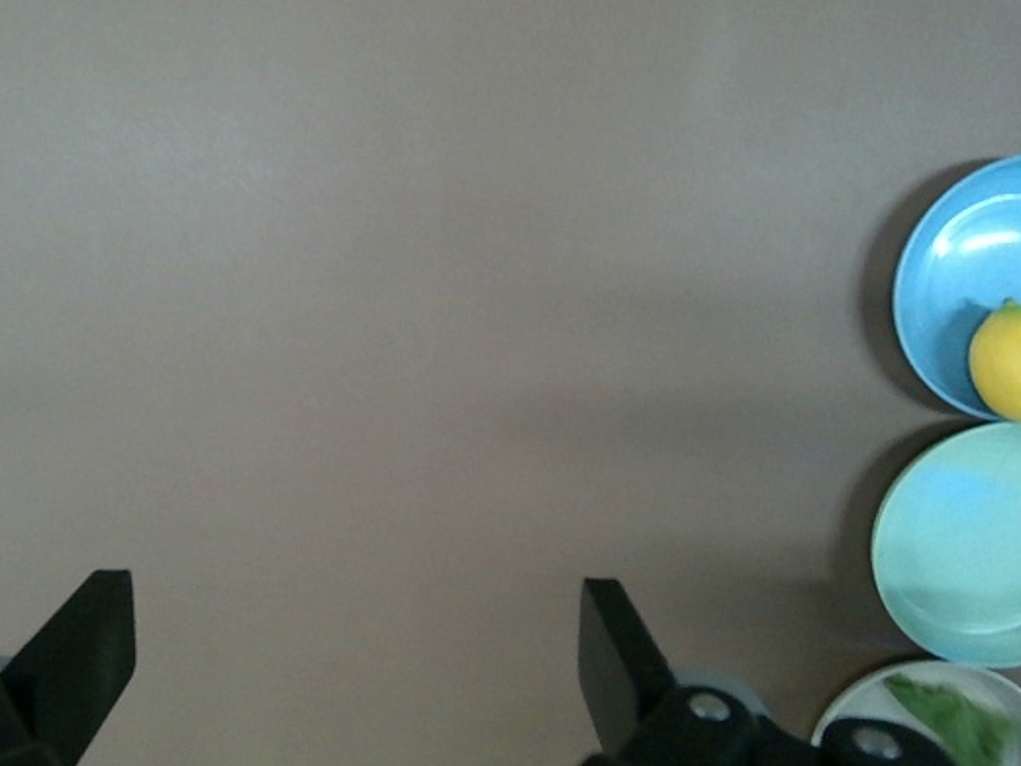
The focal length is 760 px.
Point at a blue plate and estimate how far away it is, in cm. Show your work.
Location: (945, 271)
Opposite edges: (959, 181), (959, 410)
Apparent span = 410 - 181 = 229 px
Physical span ≈ 17.0 cm
Depth = focal length * physical span / apparent span = 760 * 17.0 / 229 = 56.4 cm
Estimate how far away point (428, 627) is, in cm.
62.4
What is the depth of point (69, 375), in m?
0.601
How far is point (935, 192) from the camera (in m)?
0.569
